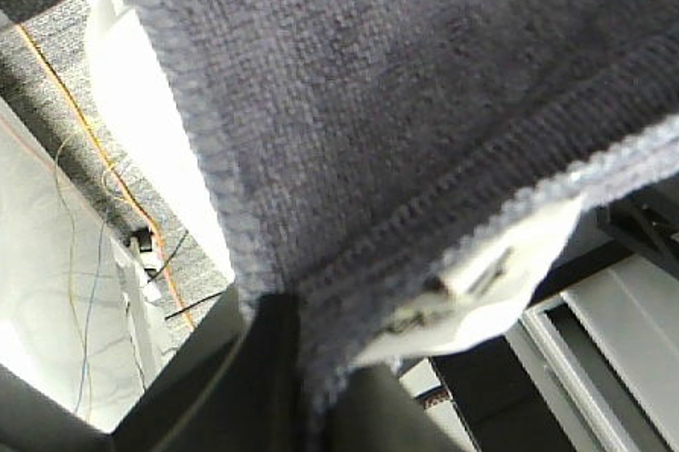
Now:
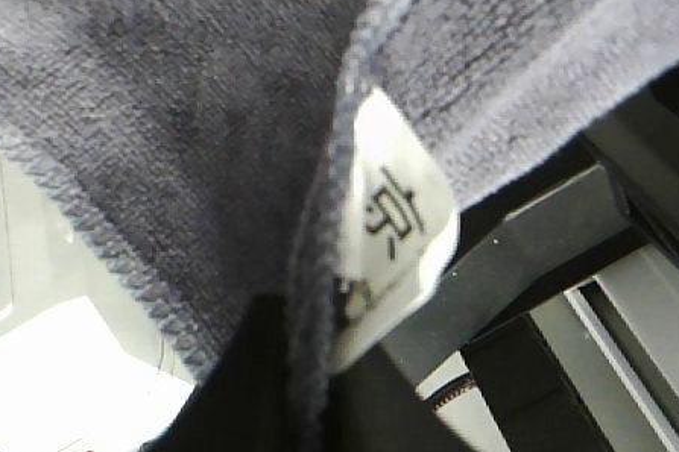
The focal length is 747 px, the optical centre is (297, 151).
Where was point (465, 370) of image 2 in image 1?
[439, 379]
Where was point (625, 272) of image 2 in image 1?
[593, 288]
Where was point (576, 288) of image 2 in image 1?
[543, 310]
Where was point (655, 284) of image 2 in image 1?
[622, 300]
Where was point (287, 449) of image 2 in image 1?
on the gripper
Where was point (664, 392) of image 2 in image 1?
[626, 407]
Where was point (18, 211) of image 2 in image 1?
out of view
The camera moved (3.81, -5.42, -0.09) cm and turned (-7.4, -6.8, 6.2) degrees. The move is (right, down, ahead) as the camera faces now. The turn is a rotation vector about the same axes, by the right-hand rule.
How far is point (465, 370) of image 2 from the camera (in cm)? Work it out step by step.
Same point in image 1: (439, 379)
Lens distortion: small
With the camera's turn undone = (439, 379) rotated by (7.4, 6.8, -6.2) degrees = (547, 261)
Disparity in y = 261 - 370 = -109 px
Pixels from centre = 261 - 151 = 110 px
Depth = (focal length * move down - pixels from centre * move ahead) / disparity = (747 * (-5.42) - 110 * (-0.09)) / (-109) = (-4048.74 - (-9.9)) / (-109) = -4038.84 / (-109) = 37.1 cm
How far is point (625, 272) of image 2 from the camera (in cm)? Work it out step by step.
Same point in image 1: (593, 288)
Lens distortion: small
With the camera's turn undone = (593, 288) rotated by (7.4, 6.8, -6.2) degrees = (705, 156)
Disparity in y = 156 - 272 = -116 px
Pixels from centre = 156 - 151 = 5 px
Depth = (focal length * move down - pixels from centre * move ahead) / disparity = (747 * (-5.42) - 5 * (-0.09)) / (-116) = (-4048.74 - (-0.45)) / (-116) = -4048.29 / (-116) = 34.9 cm
